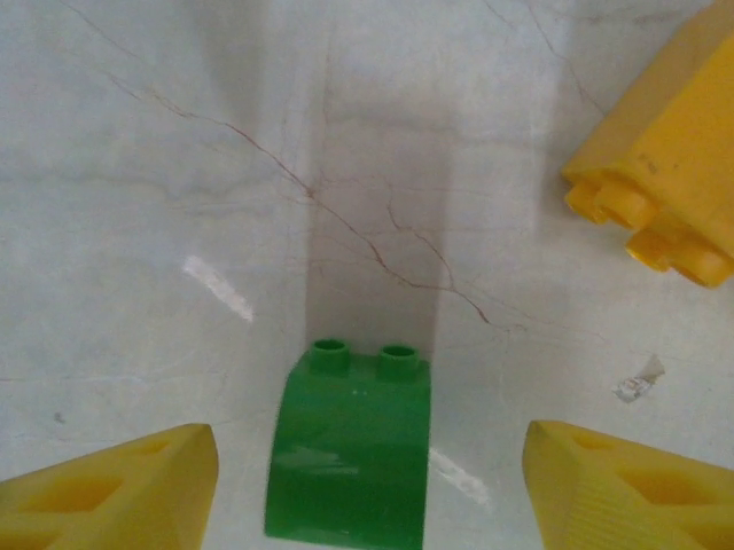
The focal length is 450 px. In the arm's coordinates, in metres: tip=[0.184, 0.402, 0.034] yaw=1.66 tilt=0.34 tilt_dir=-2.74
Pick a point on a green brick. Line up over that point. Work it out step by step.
Green brick: pixel (350, 458)
Spot straight below the gripper: (368, 446)
Gap right in the image ≈ -0.003 m
Gap up in the image ≈ 0.000 m
Image right, in the arm's axes = (cos(yaw), sin(yaw)) = (cos(1.66), sin(1.66)) = (-0.089, 0.996)
Image up, in the arm's axes = (-sin(yaw), cos(yaw)) = (-0.996, -0.089)
Move = gap right * image right + gap up * image up = -0.003 * (-0.089, 0.996) + 0.000 * (-0.996, -0.089) = (0.000, -0.003) m
Goal = tip + move = (0.184, 0.402) + (0.000, -0.003) = (0.184, 0.399) m
Distance to move = sqrt(0.000^2 + (-0.003)^2) = 0.003 m
Lined up to begin with (within 0.02 m)? 0.003 < 0.02, so yes
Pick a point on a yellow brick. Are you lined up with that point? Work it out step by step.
Yellow brick: pixel (665, 172)
Spot straight below the gripper: (368, 446)
Gap right in the image ≈ 0.047 m
Gap up in the image ≈ 0.053 m
Image right, in the arm's axes = (cos(yaw), sin(yaw)) = (cos(1.66), sin(1.66)) = (-0.089, 0.996)
Image up, in the arm's axes = (-sin(yaw), cos(yaw)) = (-0.996, -0.089)
Move = gap right * image right + gap up * image up = 0.047 * (-0.089, 0.996) + 0.053 * (-0.996, -0.089) = (-0.057, 0.042) m
Goal = tip + move = (0.184, 0.402) + (-0.057, 0.042) = (0.127, 0.444) m
Distance to move = sqrt((-0.057)^2 + 0.042^2) = 0.071 m
Lined up (within 0.02 m)? 0.071 >= 0.02, so no
